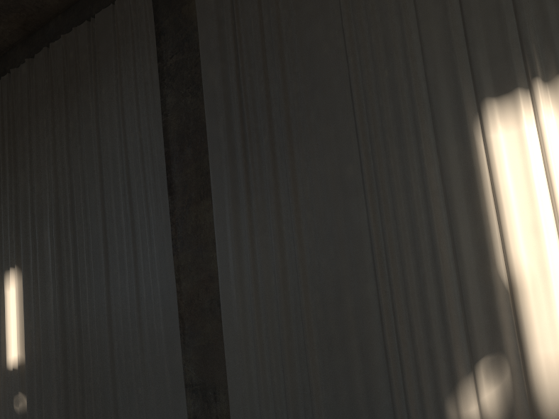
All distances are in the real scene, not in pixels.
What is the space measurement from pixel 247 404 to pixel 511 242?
13.6 ft

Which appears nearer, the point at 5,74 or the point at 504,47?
the point at 504,47

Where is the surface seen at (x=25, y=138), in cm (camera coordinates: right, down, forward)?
(-519, -143, 1290)

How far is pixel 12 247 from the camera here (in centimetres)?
1260

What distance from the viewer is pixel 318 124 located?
8.61 metres

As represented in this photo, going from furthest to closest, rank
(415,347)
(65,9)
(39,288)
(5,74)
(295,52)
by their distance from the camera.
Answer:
(5,74), (65,9), (39,288), (295,52), (415,347)

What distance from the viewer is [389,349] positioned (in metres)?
7.39

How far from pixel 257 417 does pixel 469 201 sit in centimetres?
408

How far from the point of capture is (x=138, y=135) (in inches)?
424

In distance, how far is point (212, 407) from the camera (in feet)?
29.9

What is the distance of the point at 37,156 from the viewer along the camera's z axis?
41.0 ft

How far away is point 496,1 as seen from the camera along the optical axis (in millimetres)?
7467

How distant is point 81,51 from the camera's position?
1215 cm

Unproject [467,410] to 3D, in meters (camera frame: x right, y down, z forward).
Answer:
(2.09, 2.24, 6.76)

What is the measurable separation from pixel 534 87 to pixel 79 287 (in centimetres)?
815

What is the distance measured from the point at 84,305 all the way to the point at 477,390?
23.3 feet

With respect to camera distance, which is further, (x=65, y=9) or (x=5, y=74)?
(x=5, y=74)

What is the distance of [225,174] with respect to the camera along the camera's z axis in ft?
31.1

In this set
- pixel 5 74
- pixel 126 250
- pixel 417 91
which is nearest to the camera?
pixel 417 91

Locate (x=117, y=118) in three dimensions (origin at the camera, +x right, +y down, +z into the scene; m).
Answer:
(-2.85, -1.59, 11.17)

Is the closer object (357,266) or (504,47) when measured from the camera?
(504,47)

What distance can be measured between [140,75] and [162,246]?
10.1 feet

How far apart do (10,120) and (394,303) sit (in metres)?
9.69
